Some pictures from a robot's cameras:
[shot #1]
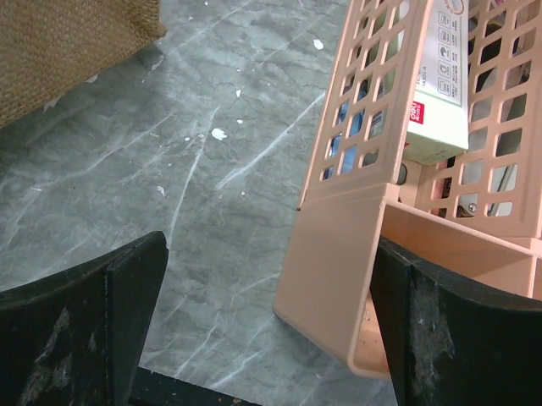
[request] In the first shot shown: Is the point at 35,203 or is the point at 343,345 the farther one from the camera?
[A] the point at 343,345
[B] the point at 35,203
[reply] B
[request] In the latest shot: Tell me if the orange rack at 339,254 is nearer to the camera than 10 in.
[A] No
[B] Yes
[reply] B
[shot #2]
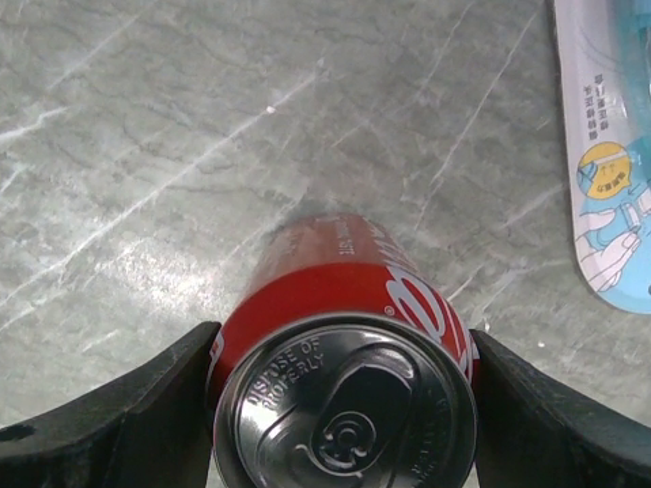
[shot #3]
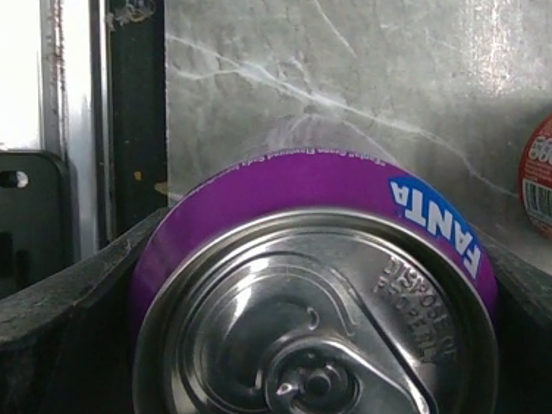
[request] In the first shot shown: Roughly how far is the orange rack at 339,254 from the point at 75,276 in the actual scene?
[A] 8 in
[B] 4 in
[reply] B
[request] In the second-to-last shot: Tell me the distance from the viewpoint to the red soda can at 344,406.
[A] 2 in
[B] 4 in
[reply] B
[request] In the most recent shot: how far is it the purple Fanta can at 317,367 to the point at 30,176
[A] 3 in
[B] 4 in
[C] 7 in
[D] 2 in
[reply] C
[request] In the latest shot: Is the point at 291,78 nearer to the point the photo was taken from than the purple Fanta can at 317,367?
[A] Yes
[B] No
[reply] B
